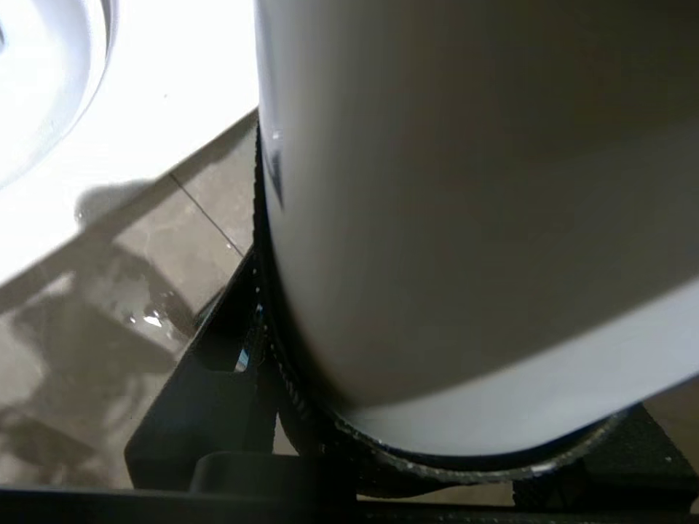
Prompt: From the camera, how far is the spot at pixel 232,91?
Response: About 34.8 centimeters.

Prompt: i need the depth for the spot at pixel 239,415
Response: About 7.4 centimeters.

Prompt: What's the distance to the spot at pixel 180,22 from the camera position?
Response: About 32.6 centimeters.

